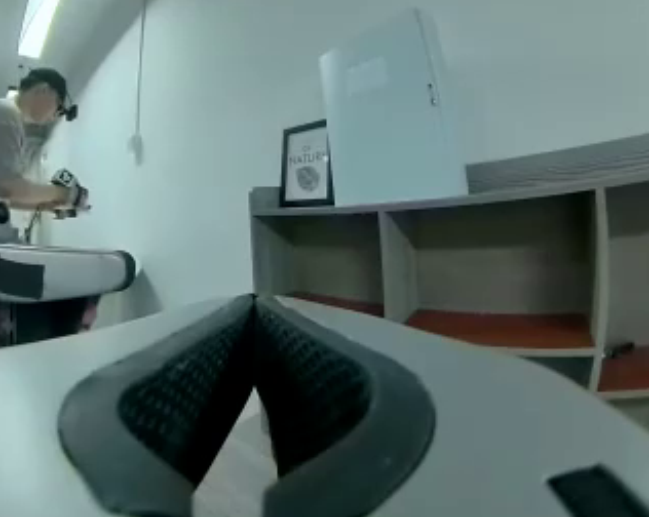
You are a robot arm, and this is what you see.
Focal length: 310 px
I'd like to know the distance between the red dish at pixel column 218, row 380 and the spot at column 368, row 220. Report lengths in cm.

No red dish in view

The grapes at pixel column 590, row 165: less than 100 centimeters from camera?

Not visible

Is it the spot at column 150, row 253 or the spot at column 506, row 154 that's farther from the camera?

The spot at column 150, row 253

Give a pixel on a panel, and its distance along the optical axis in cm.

column 391, row 111, 48.8 centimeters

